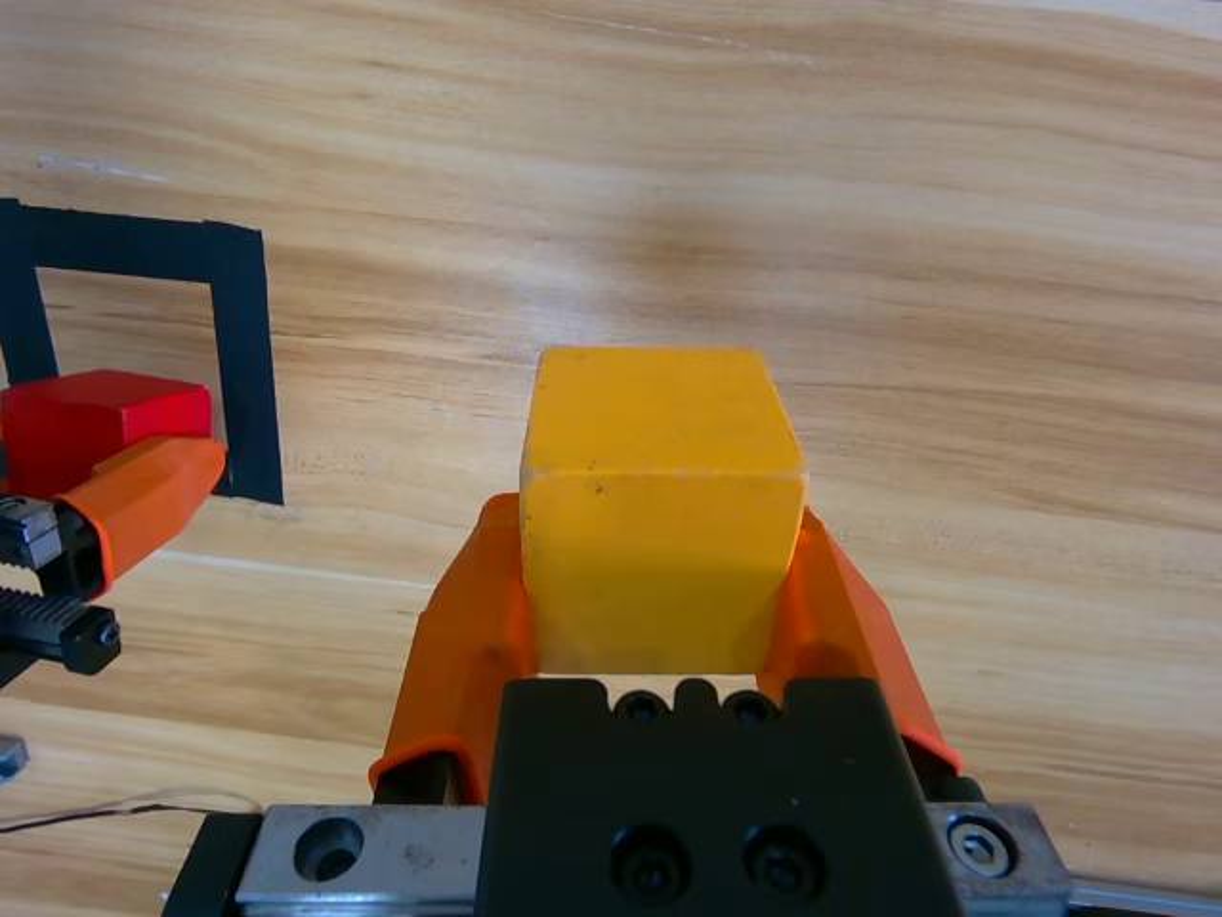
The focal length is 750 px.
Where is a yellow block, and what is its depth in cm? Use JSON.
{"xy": [663, 476], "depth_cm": 10.2}
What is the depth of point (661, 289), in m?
0.24
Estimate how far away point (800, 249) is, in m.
0.23
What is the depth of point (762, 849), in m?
0.07
